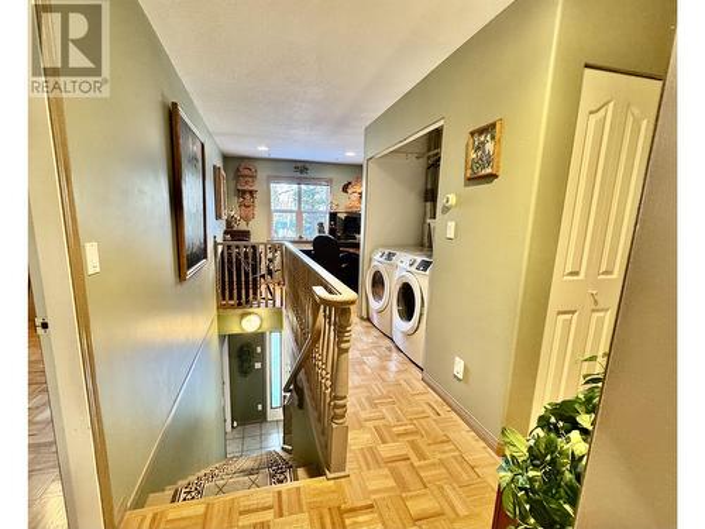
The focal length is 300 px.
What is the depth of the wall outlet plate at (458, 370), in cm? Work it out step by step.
Edge pixels: (459, 357), (458, 380)
True size: about 15.4 cm
Size in the image = sqrt((459 - 458)^2 + (380 - 357)^2) = 23 px
Depth = focal length * true size / size in the image = 300 * 15.4 / 23 = 200.9 cm
